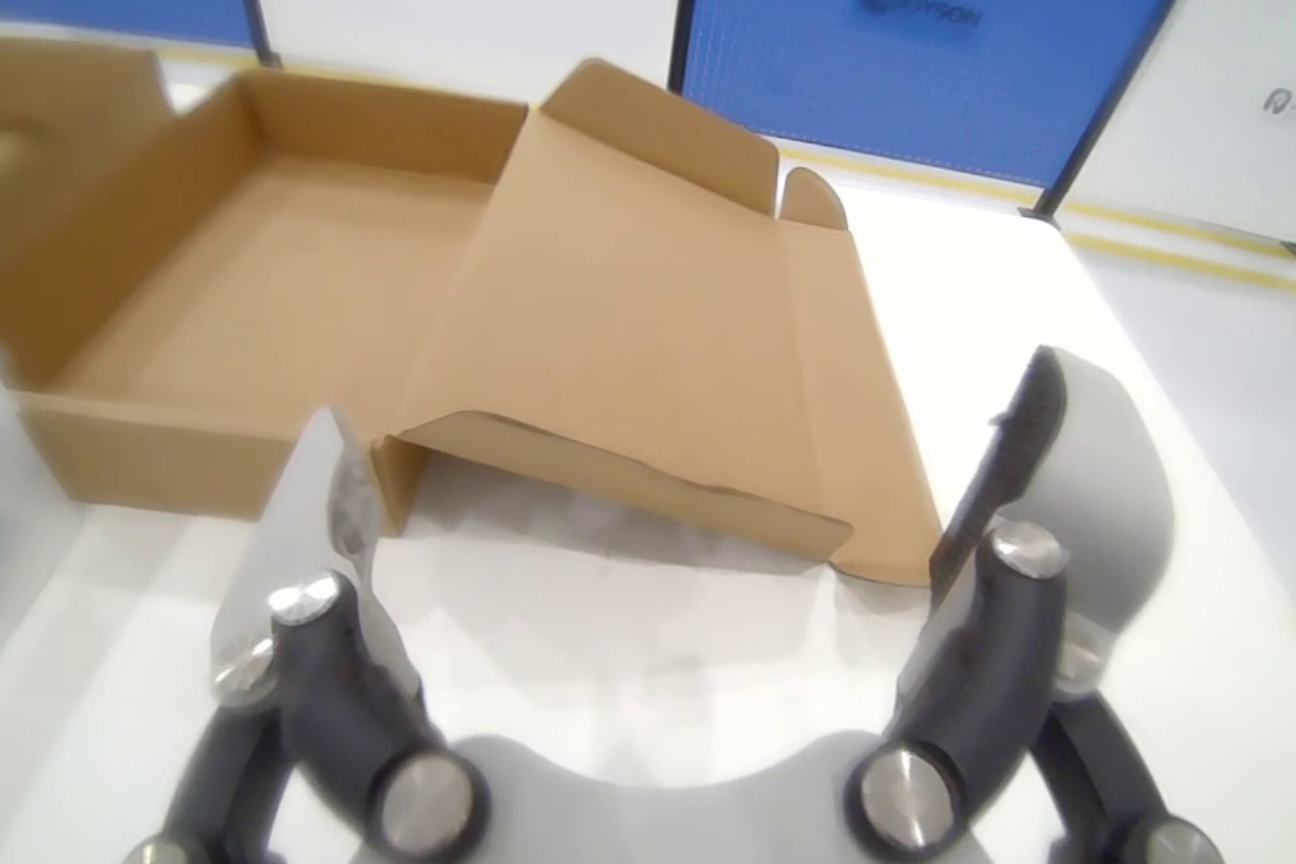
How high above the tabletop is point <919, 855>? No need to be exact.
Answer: 21 centimetres.
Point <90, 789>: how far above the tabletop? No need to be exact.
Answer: 0 centimetres.
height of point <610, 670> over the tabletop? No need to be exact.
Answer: 0 centimetres.
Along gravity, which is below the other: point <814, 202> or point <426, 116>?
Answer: Point <814, 202>.
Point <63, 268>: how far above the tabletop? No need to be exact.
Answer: 4 centimetres.
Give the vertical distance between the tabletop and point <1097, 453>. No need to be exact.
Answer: 22 centimetres.
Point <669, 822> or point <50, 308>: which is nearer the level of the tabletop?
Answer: Point <50, 308>.
